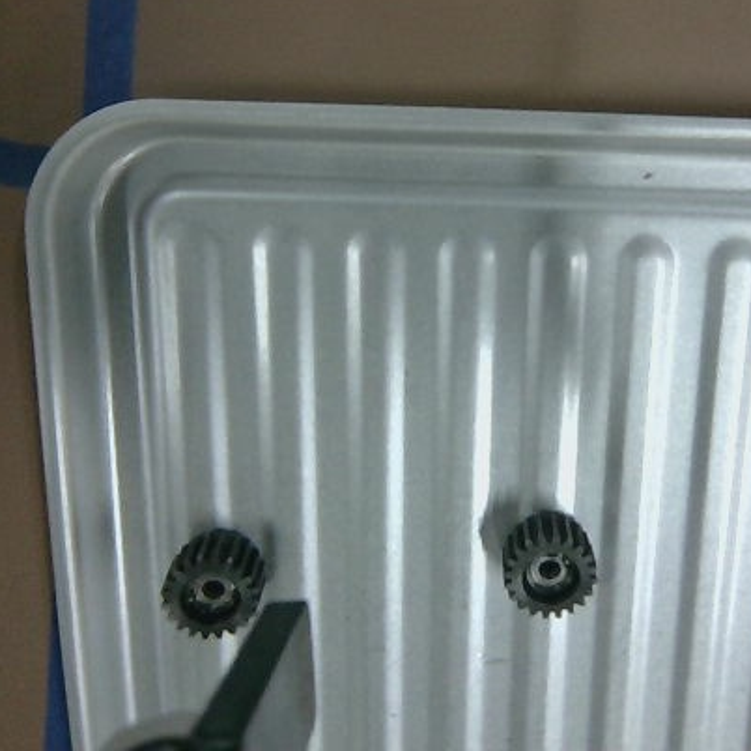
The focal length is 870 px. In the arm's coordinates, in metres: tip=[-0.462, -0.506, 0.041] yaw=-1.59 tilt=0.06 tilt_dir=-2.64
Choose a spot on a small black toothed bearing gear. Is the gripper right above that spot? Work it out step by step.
Small black toothed bearing gear: at (550, 568)
Going straight down, the gripper lands at: (554, 535)
Error right in the picture ~ -0.001 m
Error up in the picture ~ -0.010 m
Picture right, in the arm's axes = (cos(yaw), sin(yaw)) = (cos(-1.59), sin(-1.59)) = (-0.019, -1.000)
Picture up, in the arm's axes = (-sin(yaw), cos(yaw)) = (1.000, -0.019)
Move = error right * picture right + error up * picture up = -0.001 * (-0.019, -1.000) + (-0.010) * (1.000, -0.019) = (-0.010, 0.001) m
Goal = tip + move = (-0.462, -0.506) + (-0.010, 0.001) = (-0.472, -0.505) m
Length of the move = sqrt((-0.010)**2 + 0.001**2) = 0.010 m
Lined up (within 0.02 m)? 0.010 < 0.02, so yes
